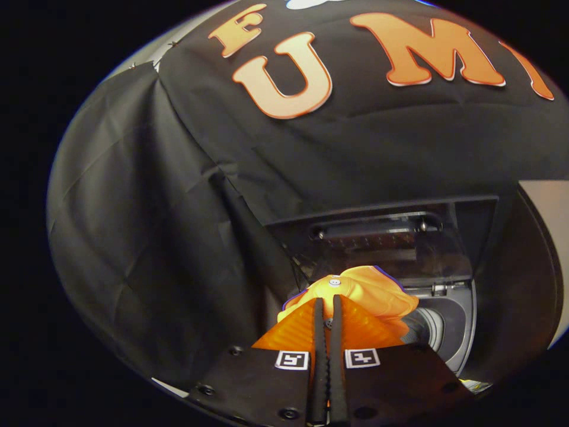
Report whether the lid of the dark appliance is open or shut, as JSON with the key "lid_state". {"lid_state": "open"}
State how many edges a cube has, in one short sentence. A cube has twelve edges.
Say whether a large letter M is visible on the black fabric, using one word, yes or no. Yes
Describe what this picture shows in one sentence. A wide-angle view from a gripper shows its orange and black fingers at an orange-yellow cloth-like item by a dark appliance, with black fabric and large orange letters behind.
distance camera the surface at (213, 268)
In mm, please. 705 mm
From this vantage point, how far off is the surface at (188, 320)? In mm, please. 566 mm
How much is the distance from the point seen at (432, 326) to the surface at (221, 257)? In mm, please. 750 mm
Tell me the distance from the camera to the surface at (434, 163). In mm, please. 435 mm
